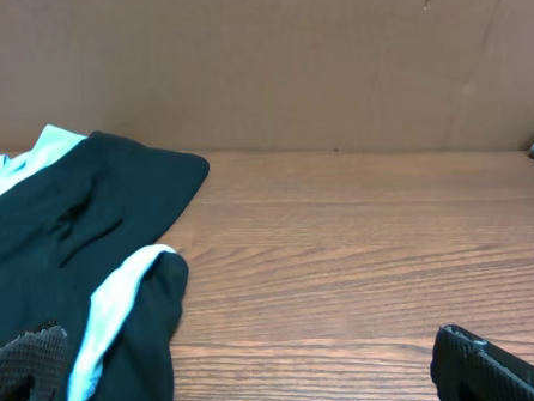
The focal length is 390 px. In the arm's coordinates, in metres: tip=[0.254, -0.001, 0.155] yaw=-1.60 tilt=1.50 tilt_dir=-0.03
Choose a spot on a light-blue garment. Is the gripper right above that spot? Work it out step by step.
Light-blue garment: at (111, 301)
Going straight down, the gripper lands: below the image
Gap right in the image ≈ -0.104 m
Gap up in the image ≈ 0.158 m
Image right, in the arm's axes = (cos(yaw), sin(yaw)) = (cos(-1.60), sin(-1.60)) = (-0.029, -1.000)
Image up, in the arm's axes = (-sin(yaw), cos(yaw)) = (1.000, -0.029)
Move = gap right × image right + gap up × image up = -0.104 × (-0.029, -1.000) + 0.158 × (1.000, -0.029) = (0.161, 0.099) m
New position = tip + move = (0.254, -0.001) + (0.161, 0.099) = (0.415, 0.098) m
Distance to move = √(0.161² + 0.099²) = 0.189 m
Lined up (within 0.02 m)? 0.189 ≥ 0.02, so no
